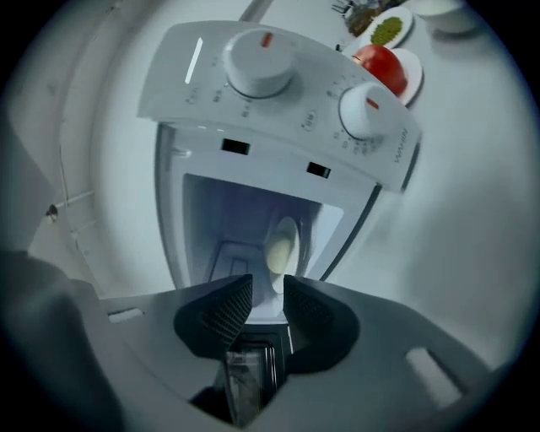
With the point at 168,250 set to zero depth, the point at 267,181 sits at -0.021 m.
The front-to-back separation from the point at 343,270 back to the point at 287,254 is 0.051 m.
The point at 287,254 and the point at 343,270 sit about 0.098 m from each other.
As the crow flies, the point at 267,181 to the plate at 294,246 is 0.134 m.
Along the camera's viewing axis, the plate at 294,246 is 0.209 m out.
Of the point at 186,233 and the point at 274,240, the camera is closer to the point at 186,233.
